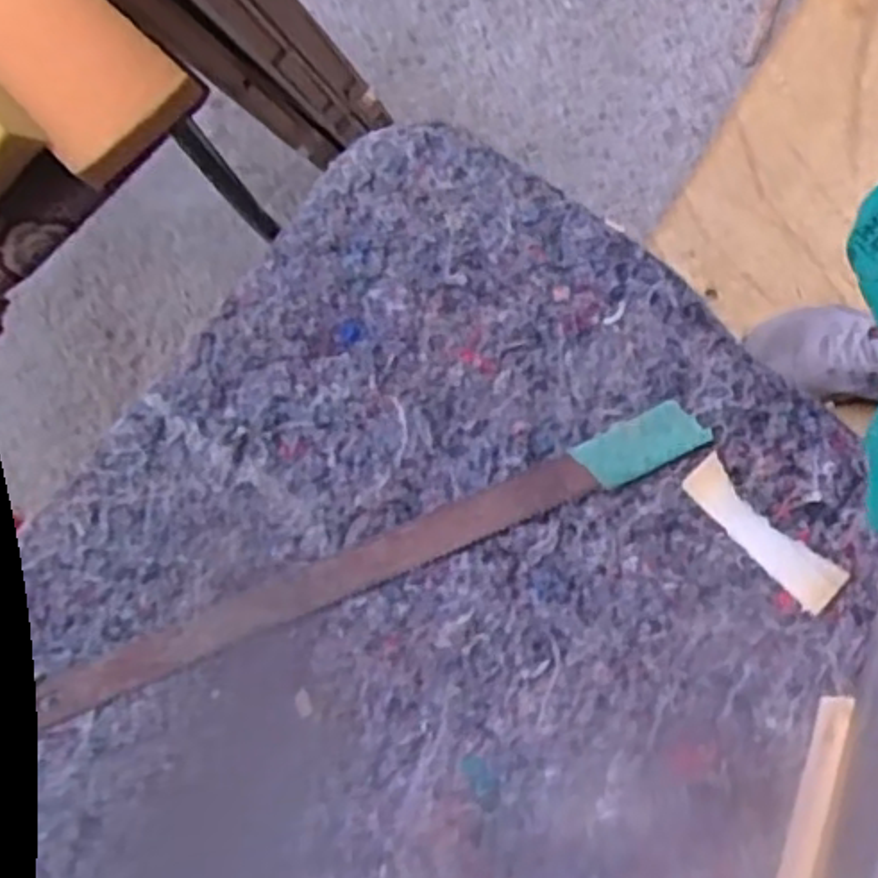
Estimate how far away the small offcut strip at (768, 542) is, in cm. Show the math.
Edge pixels: (692, 469), (834, 600)
Actual size ≈ 8.5 cm
Apparent size = √((834 - 692)² + (600 - 469)²) = 193 px
Focal length ≈ 1010 px
Distance = focal length × actual size / apparent size = 1010 × 8.5 / 193 = 44.5 cm
